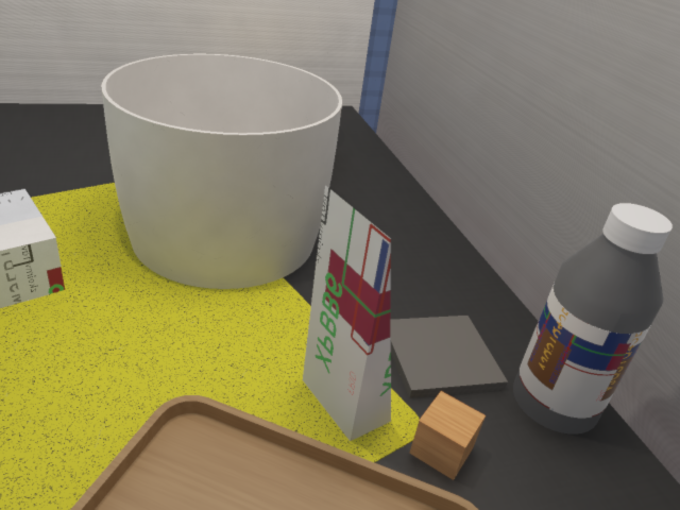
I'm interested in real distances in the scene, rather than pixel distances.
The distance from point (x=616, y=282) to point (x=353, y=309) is 139 mm.
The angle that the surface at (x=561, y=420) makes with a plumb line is 0 degrees.
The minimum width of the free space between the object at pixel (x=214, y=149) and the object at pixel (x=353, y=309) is 90 mm.
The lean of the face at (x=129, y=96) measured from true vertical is 1 degree.
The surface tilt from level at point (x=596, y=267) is 62 degrees.
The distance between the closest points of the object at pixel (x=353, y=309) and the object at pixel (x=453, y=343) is 23 mm.
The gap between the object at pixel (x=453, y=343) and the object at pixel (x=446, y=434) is 20 mm.
